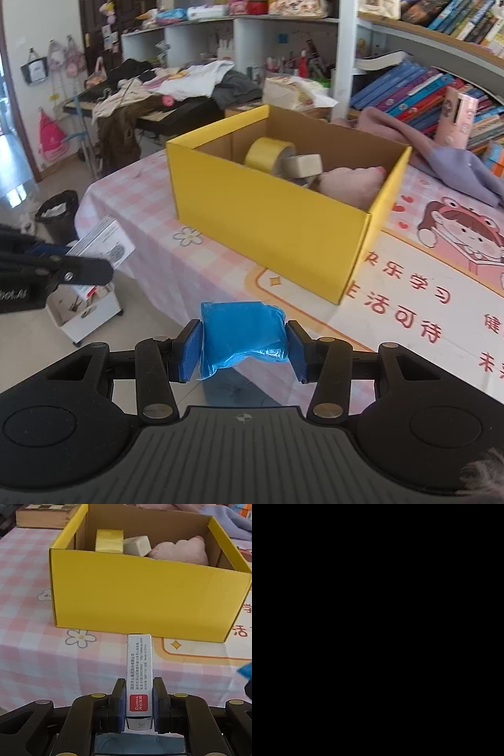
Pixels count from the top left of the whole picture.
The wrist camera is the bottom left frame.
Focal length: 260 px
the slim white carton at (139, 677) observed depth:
13 cm
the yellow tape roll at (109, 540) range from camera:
38 cm
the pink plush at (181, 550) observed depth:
42 cm
